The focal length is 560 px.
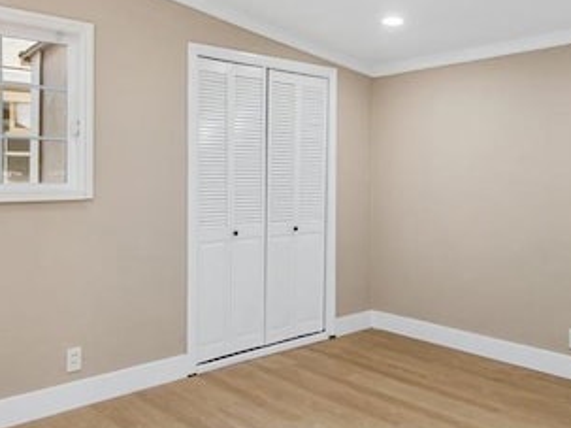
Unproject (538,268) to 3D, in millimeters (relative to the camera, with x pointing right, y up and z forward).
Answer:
(1772, -364, 4067)

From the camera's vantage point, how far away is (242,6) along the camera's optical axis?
3.78m

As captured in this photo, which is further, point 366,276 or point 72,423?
point 366,276

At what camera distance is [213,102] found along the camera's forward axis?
12.7 feet

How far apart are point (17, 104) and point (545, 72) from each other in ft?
11.4

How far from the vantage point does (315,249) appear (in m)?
4.71

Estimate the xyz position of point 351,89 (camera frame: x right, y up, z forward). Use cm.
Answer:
(58, 111, 486)

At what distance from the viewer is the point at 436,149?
15.1ft

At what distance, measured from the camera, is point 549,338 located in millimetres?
4042

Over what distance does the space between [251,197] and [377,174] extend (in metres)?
1.39

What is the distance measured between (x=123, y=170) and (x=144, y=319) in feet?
3.13

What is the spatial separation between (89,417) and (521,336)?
2947 millimetres

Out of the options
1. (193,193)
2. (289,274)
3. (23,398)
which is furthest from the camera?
(289,274)

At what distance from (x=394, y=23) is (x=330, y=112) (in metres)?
1.02

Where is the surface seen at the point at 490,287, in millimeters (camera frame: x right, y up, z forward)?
(1532, -528, 4329)

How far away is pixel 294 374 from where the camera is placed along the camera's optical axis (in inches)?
157

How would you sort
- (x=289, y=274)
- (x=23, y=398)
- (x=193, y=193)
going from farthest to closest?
(x=289, y=274), (x=193, y=193), (x=23, y=398)

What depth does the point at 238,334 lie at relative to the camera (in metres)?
4.19

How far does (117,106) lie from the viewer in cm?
337

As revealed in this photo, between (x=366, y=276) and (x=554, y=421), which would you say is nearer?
(x=554, y=421)

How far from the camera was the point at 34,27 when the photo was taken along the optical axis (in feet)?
9.90

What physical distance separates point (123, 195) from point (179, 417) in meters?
1.33
